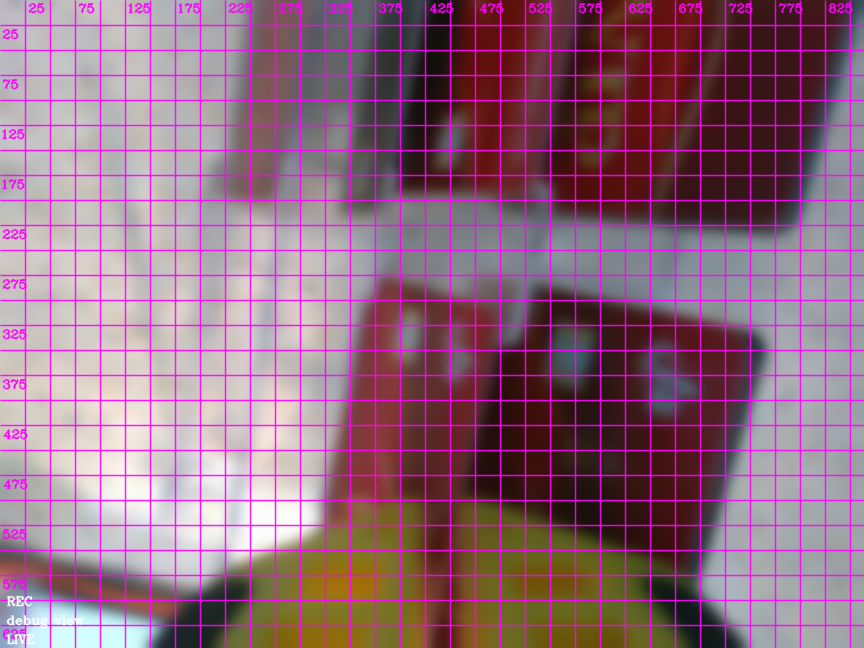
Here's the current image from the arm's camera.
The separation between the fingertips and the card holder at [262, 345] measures 108 mm.
